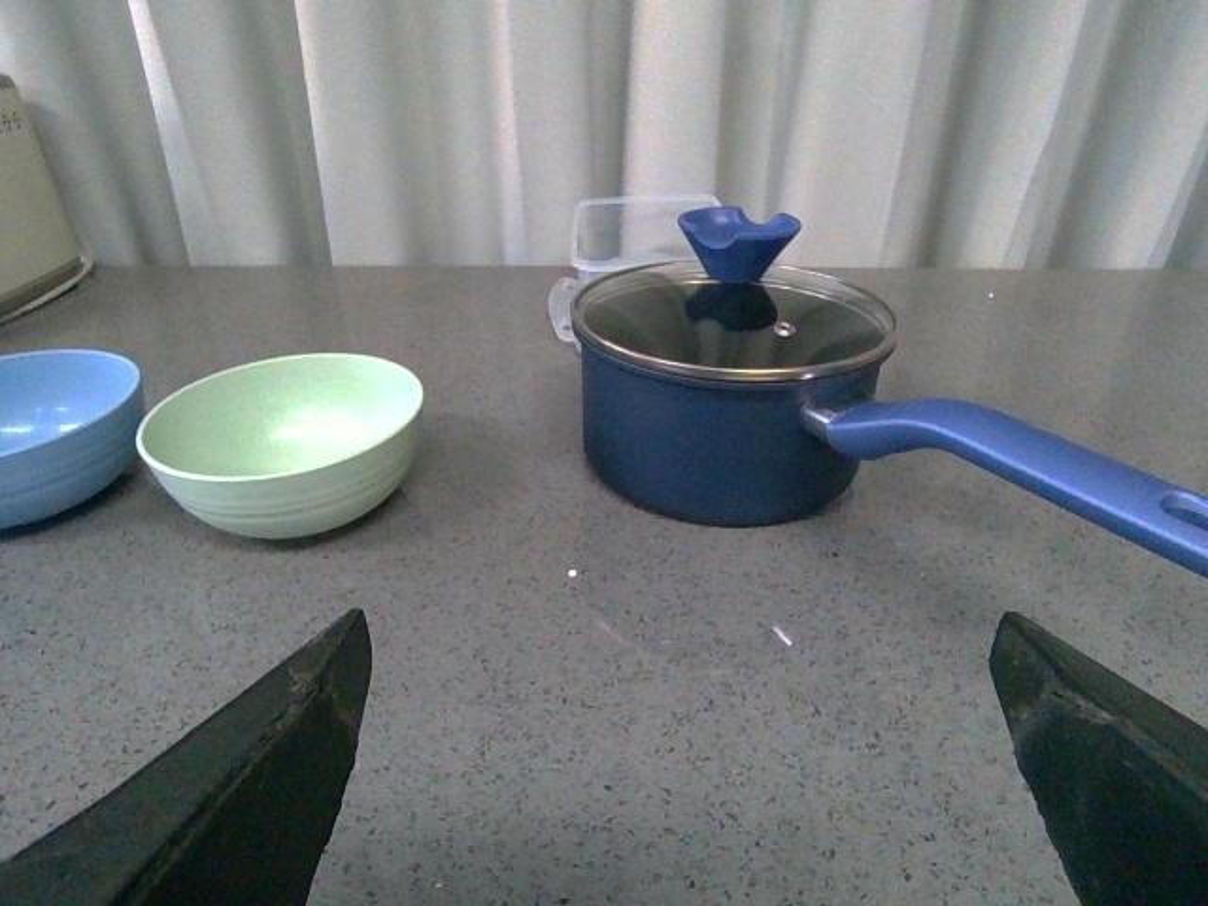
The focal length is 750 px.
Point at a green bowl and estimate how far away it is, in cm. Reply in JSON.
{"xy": [285, 440], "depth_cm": 43.5}
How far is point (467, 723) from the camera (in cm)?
28.0
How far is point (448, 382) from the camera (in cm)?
53.9
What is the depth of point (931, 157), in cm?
74.9
